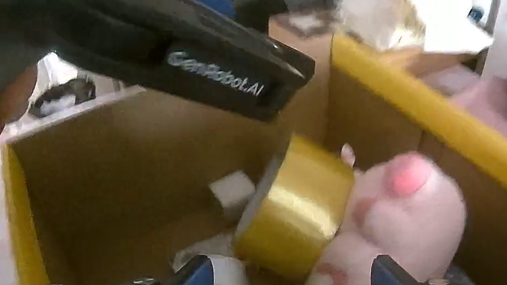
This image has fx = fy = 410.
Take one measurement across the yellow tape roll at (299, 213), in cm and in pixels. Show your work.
Actual size ≈ 7.6 cm
Opposite edges: (265, 268), (326, 150)
Size in pixels = √((326 - 265)² + (268 - 150)²) = 133 px
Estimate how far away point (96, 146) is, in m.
0.22
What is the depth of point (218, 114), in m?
0.27
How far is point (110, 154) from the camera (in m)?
0.23
